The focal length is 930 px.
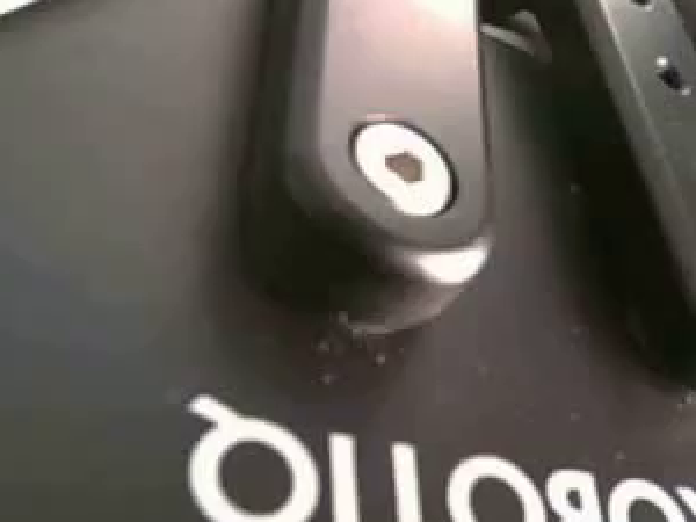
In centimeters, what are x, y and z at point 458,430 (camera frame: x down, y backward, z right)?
(1.3, -7.1, 0.9)

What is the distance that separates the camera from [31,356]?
2.47 inches

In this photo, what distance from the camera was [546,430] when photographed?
0.074 metres

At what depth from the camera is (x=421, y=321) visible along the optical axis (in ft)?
0.245

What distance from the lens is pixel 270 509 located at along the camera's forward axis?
6.2 cm

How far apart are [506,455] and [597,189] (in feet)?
0.114

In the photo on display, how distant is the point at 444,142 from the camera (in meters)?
0.078

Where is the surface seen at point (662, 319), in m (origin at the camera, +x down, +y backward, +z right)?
(0.005, -0.082, 0.029)

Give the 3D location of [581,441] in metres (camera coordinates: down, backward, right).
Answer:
(0.015, -0.075, 0.020)

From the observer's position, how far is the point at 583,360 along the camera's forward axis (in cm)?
8.0

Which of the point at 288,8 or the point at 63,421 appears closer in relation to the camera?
the point at 63,421

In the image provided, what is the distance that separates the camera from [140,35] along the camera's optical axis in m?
0.083

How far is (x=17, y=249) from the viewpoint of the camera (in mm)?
67

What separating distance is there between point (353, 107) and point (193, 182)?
14 millimetres

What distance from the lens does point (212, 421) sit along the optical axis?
0.064m

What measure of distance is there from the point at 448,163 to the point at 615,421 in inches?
1.05

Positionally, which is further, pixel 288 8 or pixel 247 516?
pixel 288 8

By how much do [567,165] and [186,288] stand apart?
0.046 m
